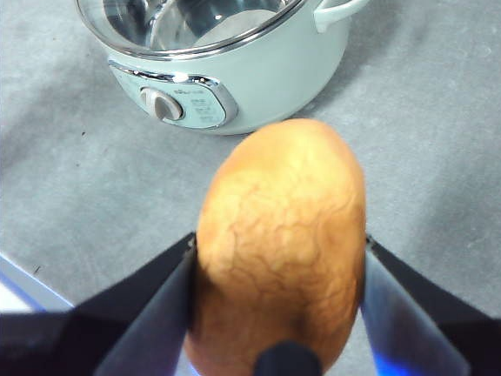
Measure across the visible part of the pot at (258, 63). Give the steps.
Real span ≈ 22.1 cm
Opposite edges: (103, 46), (345, 46)
Apparent span = 345 - 103 = 242 px
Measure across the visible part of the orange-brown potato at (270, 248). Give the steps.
Real span ≈ 4.7 cm
Opposite edges: (196, 241), (364, 258)
Apparent span = √((364 - 196)² + (258 - 241)²) = 169 px
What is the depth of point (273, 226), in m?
0.097
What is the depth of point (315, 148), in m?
0.111
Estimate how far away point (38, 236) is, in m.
0.412
